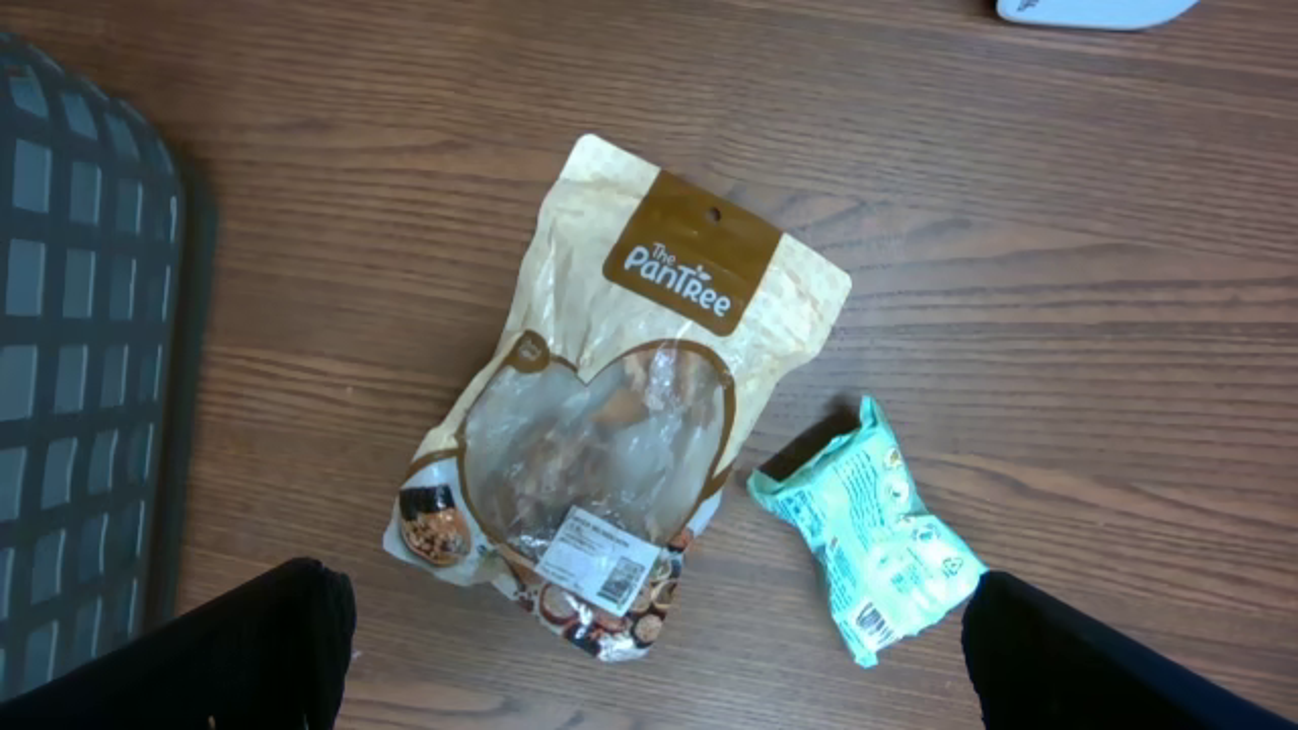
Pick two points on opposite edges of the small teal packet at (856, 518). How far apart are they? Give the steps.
Actual size ≈ 10.9 cm
Endpoints: (801, 434), (929, 627)
Size in pixels = √((929 − 801)² + (627 − 434)²) = 232 px
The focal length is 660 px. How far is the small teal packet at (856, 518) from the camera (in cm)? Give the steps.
Depth = focal length × actual size / size in pixels = 660 × 10.9 / 232 = 31.0 cm
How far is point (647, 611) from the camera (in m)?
0.323
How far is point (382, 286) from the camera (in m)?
0.343
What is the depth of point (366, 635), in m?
0.348
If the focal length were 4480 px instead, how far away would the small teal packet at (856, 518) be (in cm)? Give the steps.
Depth = focal length × actual size / size in pixels = 4480 × 10.9 / 232 = 210.5 cm
